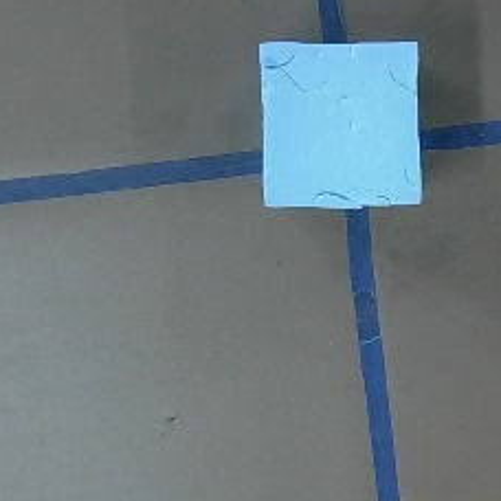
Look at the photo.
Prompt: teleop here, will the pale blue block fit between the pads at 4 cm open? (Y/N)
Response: N

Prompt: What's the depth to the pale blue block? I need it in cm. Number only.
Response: 37.9

